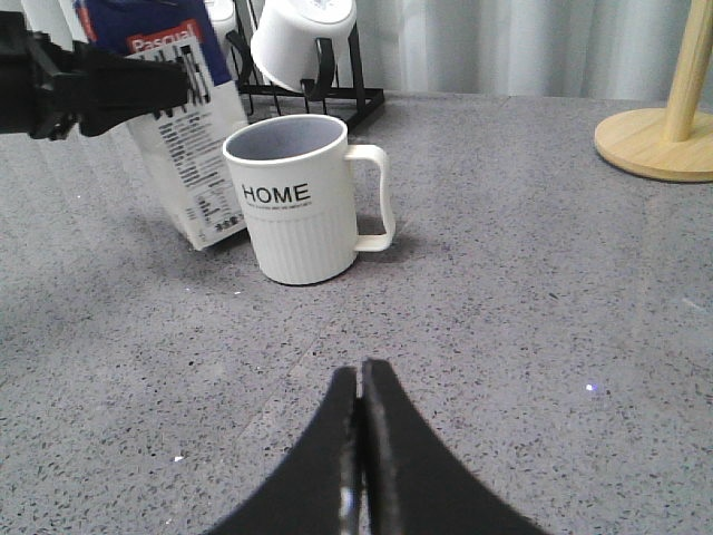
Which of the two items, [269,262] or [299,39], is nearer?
[269,262]

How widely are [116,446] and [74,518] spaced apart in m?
0.04

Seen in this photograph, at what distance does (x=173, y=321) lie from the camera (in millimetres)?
363

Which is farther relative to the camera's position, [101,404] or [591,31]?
[591,31]

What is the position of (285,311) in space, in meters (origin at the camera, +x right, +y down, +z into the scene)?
(-0.049, 0.036, 0.357)

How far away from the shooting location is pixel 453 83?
69.2 cm

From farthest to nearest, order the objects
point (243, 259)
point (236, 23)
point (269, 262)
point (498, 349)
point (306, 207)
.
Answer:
point (236, 23), point (243, 259), point (269, 262), point (306, 207), point (498, 349)

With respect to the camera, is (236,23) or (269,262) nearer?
(269,262)

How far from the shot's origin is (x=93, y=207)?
1.770 feet

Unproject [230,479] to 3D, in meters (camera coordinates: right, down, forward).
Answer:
(-0.061, 0.104, 0.256)

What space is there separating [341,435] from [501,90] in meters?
0.66

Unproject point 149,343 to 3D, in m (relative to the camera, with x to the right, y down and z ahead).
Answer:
(-0.134, 0.056, 0.347)

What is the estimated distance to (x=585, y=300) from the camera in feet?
1.08

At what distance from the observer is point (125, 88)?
0.33 metres

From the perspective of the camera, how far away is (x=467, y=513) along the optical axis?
0.211 ft

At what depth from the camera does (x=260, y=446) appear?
10.60 inches

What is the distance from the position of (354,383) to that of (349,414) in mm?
13

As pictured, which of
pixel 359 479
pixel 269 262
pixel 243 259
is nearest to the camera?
pixel 359 479

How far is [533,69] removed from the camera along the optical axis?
639 millimetres

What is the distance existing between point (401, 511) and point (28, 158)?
782 mm

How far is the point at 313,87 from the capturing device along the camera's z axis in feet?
1.80

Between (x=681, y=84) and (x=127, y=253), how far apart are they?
1.511 ft

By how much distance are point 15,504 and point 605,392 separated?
28.9 cm
